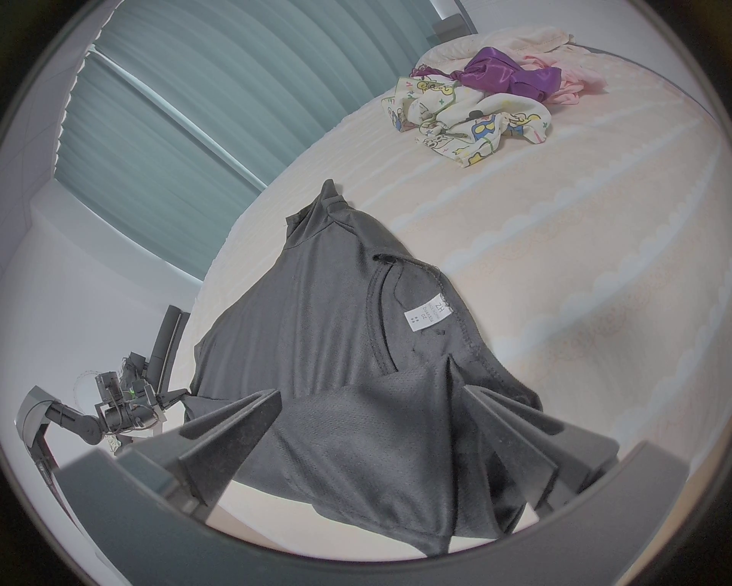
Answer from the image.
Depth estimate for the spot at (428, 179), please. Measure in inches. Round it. 8 inches
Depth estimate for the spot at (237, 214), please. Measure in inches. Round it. 63 inches
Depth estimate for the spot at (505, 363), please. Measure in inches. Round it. 4 inches
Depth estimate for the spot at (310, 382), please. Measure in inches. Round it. 7 inches
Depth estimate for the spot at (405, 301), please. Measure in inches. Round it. 6 inches
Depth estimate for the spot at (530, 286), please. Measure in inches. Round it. 4 inches
